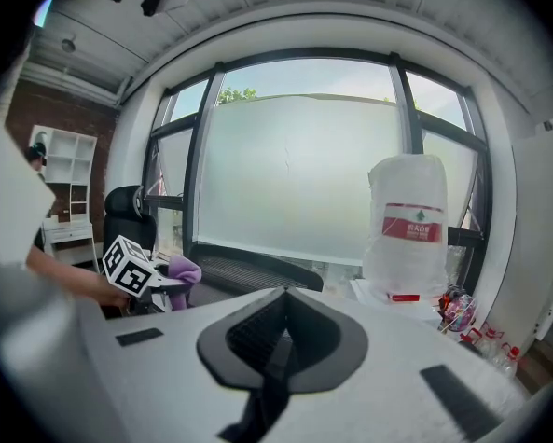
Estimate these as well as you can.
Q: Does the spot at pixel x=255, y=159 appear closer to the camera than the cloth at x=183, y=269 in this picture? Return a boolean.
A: false
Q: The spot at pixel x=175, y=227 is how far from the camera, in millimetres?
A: about 1434 mm
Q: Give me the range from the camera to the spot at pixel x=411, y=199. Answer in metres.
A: about 0.300 m
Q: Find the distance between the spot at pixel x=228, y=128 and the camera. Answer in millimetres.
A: about 1064 mm
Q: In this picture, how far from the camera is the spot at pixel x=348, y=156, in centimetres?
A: about 84.1 cm
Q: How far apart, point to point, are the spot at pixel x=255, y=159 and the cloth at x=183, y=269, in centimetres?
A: about 92.7 cm
